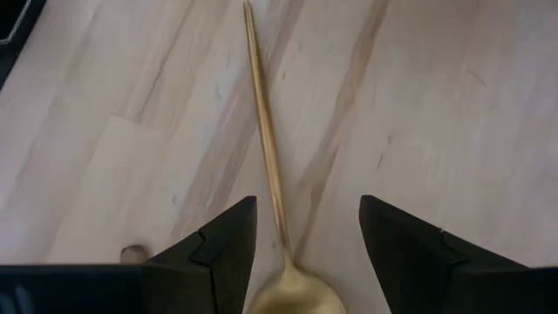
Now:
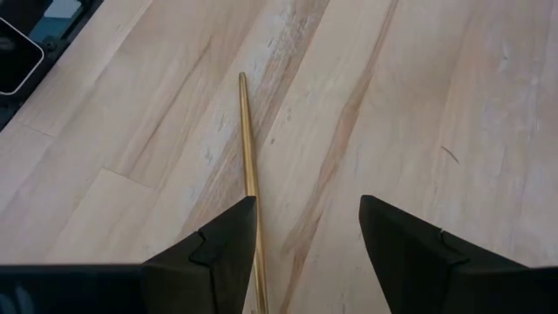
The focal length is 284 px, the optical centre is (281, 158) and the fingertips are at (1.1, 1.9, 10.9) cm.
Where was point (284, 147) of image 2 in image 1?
[296, 80]
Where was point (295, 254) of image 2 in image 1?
[313, 189]
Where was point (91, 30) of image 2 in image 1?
out of view
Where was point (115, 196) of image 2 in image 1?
[128, 142]
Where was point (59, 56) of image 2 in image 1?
out of view
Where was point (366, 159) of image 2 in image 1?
[385, 88]
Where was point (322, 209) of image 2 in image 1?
[338, 143]
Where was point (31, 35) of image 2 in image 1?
out of view
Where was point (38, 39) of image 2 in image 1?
out of view
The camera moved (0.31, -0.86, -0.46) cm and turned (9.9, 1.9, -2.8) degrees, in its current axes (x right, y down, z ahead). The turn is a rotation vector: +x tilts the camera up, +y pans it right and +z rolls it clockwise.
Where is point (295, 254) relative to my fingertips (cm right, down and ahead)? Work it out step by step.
In image 1: (313, 189)
Lens distortion: small
With the camera's turn undone = (313, 189) rotated by (-9.9, -1.9, 2.8) degrees = (302, 241)
Shift in y = 241 - 254 = -13 px
Pixels from centre = 241 - 158 = 83 px
Depth = (focal length · move down - pixels from centre · move ahead) / shift = (284 · (-0.86) - 83 · (-0.46)) / (-13) = (-244.24 - (-38.18)) / (-13) = -206.06 / (-13) = 15.9 cm
Right of the camera = (x - centre x) · depth / focal length = (295 - 281) · 15.9 / 284 = 0.8 cm
Down from the camera = (y - centre y) · depth / focal length = (254 - 158) · 15.9 / 284 = 5.4 cm
Offset = (right, down, depth) - fingertips = (0.8, 5.4, 15.9) - (1.1, 1.9, 10.9) = (-0.3, 3.5, 5.0) cm
Would the fingertips close on that exact spot? no
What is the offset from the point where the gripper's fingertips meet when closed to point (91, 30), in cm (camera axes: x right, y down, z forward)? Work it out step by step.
In image 1: out of view, so can't triangulate
Depth by eye ≈ 23.1 cm
Right of the camera ≈ -15.7 cm
Down from the camera ≈ -10.6 cm
Offset = (right, down, depth) - fingertips = (-15.7, -10.6, 23.1) - (1.1, 1.9, 10.9) = (-16.8, -12.5, 12.2) cm
Would the fingertips close on that exact spot? no
